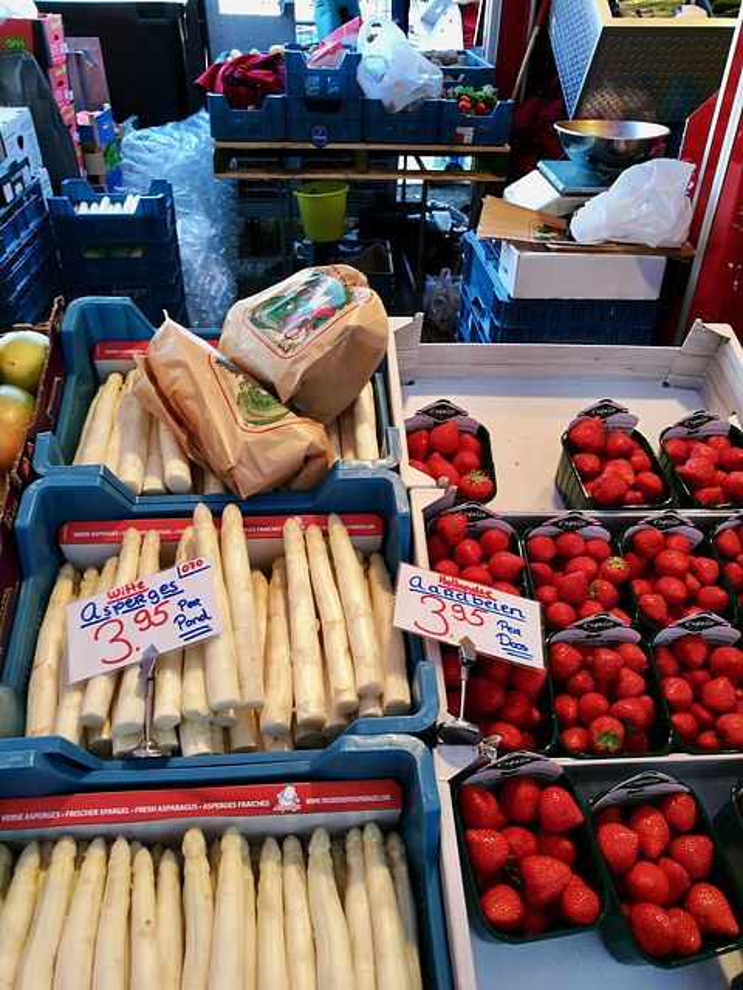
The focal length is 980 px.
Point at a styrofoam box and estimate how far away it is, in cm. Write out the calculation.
Position in the image: (578, 274)
Opposite edges: (499, 269), (661, 279)
Size in pixels = √((661 - 499)² + (279 - 269)²) = 162 px
True size ≈ 30.1 cm
Depth = focal length × true size / size in pixels = 980 × 30.1 / 162 = 182.1 cm
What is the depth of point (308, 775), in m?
0.955
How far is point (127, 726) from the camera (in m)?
0.958
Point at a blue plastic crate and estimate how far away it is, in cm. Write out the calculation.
Position in the image: (547, 311)
Opposite edges: (463, 285), (652, 337)
Size in pixels = √((652 - 463)² + (337 - 285)²) = 196 px
True size ≈ 38.2 cm
Depth = focal length × true size / size in pixels = 980 × 38.2 / 196 = 191.0 cm
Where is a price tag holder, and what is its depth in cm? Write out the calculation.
Position in the image: (141, 619)
Opposite edges: (68, 650), (214, 588)
Size in pixels = √((214 - 68)² + (650 - 588)²) = 159 px
True size ≈ 16.3 cm
Depth = focal length × true size / size in pixels = 980 × 16.3 / 159 = 100.5 cm
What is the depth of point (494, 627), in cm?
105.8
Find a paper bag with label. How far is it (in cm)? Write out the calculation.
Position in the image: (228, 416)
Opposite edges: (146, 353), (316, 483)
Size in pixels = √((316 - 146)² + (483 - 353)²) = 214 px
True size ≈ 25.1 cm
Depth = focal length × true size / size in pixels = 980 × 25.1 / 214 = 114.9 cm
